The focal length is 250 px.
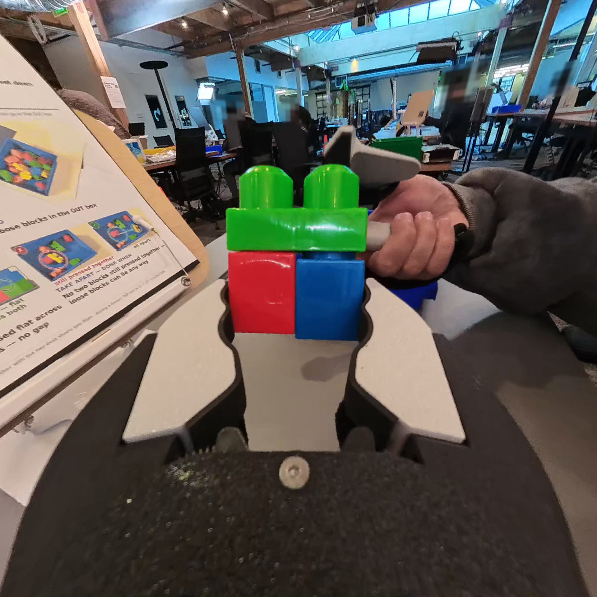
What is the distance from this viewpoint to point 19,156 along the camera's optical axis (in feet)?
0.749

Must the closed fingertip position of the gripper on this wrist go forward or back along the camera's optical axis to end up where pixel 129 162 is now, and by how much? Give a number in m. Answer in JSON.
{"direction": "forward", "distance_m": 0.166}

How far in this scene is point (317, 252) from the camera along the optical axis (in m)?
0.115

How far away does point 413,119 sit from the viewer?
82.86 inches

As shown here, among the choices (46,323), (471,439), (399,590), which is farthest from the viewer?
(46,323)

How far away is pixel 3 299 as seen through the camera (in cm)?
19.4

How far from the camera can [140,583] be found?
37 mm

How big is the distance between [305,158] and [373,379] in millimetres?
2618

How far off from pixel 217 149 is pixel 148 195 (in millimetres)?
3373

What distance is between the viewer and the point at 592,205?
0.240 meters

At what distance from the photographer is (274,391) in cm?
31.5

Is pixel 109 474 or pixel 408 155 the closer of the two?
pixel 109 474

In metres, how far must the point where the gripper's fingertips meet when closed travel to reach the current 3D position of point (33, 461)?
0.359

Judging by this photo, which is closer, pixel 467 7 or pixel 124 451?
pixel 124 451

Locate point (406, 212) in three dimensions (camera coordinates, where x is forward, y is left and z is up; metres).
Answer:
(0.208, -0.090, 0.071)

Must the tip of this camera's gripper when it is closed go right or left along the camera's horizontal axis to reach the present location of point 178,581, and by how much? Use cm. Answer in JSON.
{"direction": "left", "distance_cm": 1.7}

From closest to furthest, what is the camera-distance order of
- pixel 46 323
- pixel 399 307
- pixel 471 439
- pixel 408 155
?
pixel 471 439, pixel 399 307, pixel 46 323, pixel 408 155

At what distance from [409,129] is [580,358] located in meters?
2.493

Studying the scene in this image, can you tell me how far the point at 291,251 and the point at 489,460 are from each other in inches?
3.73

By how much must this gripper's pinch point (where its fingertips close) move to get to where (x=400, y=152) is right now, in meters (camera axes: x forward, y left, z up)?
(1.332, -0.605, 0.849)

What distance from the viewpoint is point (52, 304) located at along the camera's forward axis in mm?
214

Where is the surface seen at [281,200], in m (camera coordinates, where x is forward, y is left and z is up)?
(0.115, 0.008, 0.045)

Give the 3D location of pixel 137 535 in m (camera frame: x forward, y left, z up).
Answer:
(0.041, 0.026, -0.039)

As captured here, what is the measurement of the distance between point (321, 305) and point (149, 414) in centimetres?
7.6

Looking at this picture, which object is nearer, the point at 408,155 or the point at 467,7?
the point at 408,155

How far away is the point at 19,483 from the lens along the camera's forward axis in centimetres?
25.1

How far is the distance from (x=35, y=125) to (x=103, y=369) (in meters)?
0.297
